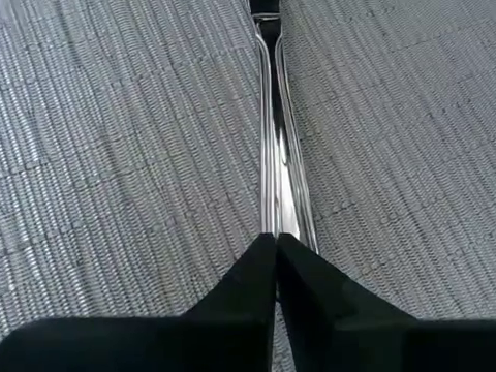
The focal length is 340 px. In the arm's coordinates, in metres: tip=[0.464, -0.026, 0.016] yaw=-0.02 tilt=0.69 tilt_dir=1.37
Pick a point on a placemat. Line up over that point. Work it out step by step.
Placemat: pixel (67, 155)
Going straight down, the gripper lands at: (272, 250)
Error right in the image ≈ -0.071 m
Error up in the image ≈ 0.030 m
Image right, in the arm's axes = (cos(yaw), sin(yaw)) = (cos(-0.02), sin(-0.02)) = (1.000, -0.020)
Image up, in the arm's axes = (-sin(yaw), cos(yaw)) = (0.020, 1.000)
Move = error right × image right + error up × image up = -0.071 × (1.000, -0.020) + 0.030 × (0.020, 1.000) = (-0.070, 0.031) m
Target = tip + move = (0.464, -0.026) + (-0.070, 0.031) = (0.394, 0.005) m
Length of the move = √((-0.070)² + 0.031²) = 0.077 m
Already lined up (within 0.02 m)? 0.077 ≥ 0.02, so no
